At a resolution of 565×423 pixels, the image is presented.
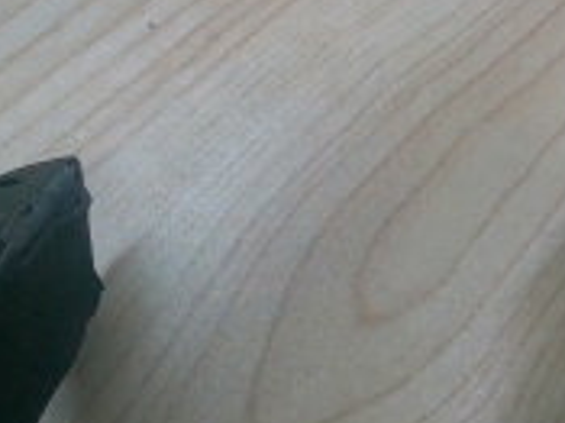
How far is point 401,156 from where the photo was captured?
11.1 cm

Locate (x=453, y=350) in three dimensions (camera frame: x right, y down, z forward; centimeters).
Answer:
(2.4, 2.0, 9.8)

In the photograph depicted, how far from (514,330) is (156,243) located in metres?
0.054

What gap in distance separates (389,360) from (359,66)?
0.050 meters

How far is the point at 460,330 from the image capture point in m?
0.099

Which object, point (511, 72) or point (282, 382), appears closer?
point (282, 382)

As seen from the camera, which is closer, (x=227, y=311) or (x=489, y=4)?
(x=227, y=311)

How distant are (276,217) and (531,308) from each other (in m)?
0.040

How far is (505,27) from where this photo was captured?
121mm

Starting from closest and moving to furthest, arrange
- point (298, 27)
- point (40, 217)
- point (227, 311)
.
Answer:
point (40, 217)
point (227, 311)
point (298, 27)

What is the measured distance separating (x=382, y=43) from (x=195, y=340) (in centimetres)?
6.0

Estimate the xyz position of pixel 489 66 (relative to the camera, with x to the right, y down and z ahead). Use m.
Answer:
(0.035, -0.025, 0.118)

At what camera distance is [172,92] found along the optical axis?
0.118 meters

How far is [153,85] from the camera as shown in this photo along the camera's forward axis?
0.119 metres

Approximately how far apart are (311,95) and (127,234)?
0.123 ft

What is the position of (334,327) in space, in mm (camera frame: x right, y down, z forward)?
(7, 17, 100)

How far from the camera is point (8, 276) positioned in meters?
0.073

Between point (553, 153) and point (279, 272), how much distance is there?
48 mm

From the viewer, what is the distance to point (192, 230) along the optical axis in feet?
0.352

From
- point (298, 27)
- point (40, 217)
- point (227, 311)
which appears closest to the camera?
point (40, 217)

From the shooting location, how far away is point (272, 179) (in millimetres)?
110

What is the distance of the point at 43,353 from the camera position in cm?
8.1
